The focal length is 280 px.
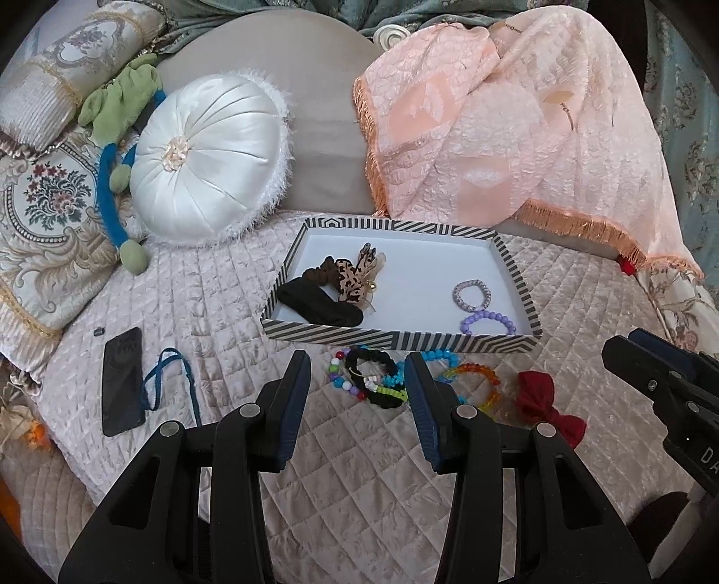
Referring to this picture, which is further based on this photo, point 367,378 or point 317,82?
point 317,82

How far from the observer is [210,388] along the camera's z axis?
0.256 meters

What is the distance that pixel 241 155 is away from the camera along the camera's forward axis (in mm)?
398

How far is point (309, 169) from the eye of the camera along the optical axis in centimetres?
53.7

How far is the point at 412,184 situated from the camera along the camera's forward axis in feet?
1.550

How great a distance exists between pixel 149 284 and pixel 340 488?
1.472 feet

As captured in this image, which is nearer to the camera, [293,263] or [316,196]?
[293,263]

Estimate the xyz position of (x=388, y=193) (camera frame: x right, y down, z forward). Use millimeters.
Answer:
(63, -195, 512)

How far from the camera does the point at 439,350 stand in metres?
0.294

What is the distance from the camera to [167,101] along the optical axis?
37.2 centimetres

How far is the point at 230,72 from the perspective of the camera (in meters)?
0.417

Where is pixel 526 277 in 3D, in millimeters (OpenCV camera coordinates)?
(284, -28, 399)

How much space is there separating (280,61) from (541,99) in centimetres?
54.1

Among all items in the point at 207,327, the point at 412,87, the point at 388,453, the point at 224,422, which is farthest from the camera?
the point at 412,87

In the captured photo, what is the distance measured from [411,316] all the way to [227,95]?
0.494 m

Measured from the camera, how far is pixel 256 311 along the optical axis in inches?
13.83

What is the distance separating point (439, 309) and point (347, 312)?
0.127m

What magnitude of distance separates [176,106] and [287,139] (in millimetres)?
258

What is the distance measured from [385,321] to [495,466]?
280mm

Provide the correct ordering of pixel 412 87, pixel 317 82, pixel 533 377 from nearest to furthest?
pixel 533 377
pixel 412 87
pixel 317 82

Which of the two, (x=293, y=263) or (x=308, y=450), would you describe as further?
(x=293, y=263)

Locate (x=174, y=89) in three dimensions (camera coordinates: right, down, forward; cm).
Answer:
(-47.4, -53.6, 45.3)

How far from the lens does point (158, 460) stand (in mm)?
52
